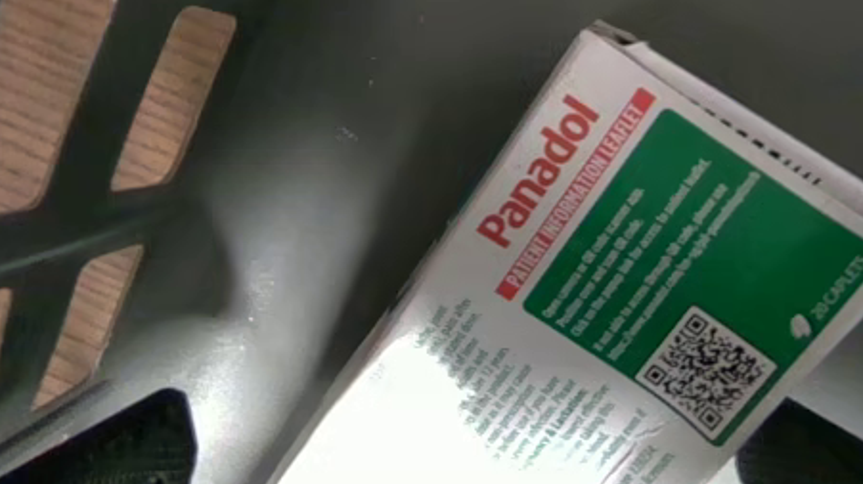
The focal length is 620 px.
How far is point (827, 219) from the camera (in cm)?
8.6
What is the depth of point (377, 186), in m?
0.108
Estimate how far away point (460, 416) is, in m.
0.096
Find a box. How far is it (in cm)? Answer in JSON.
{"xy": [668, 253], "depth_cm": 8.9}
